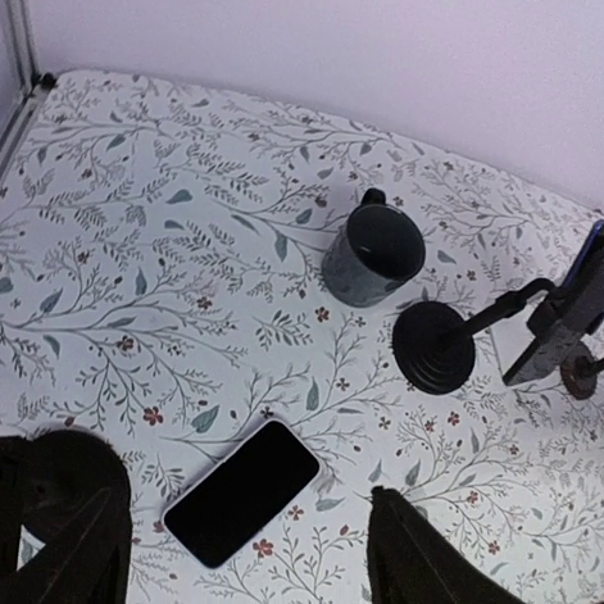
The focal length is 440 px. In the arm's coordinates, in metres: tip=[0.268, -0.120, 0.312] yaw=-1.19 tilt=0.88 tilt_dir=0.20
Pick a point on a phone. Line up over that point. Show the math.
Phone: at (249, 487)
Spot straight below the gripper: (179, 482)
Offset right in the picture ~ 0.063 m
Offset up in the picture ~ -0.004 m
Picture right, in the arm's axes = (cos(yaw), sin(yaw)) = (cos(-1.19), sin(-1.19)) = (0.372, -0.928)
Picture up, in the arm's axes = (-sin(yaw), cos(yaw)) = (0.928, 0.372)
Move = offset right * picture right + offset up * picture up = 0.063 * (0.372, -0.928) + (-0.004) * (0.928, 0.372) = (0.020, -0.060) m
New position = tip + move = (0.268, -0.120) + (0.020, -0.060) = (0.288, -0.180) m
Length of the move = sqrt(0.020**2 + (-0.060)**2) = 0.063 m
Lined up to begin with (within 0.02 m)? 0.063 >= 0.02, so no
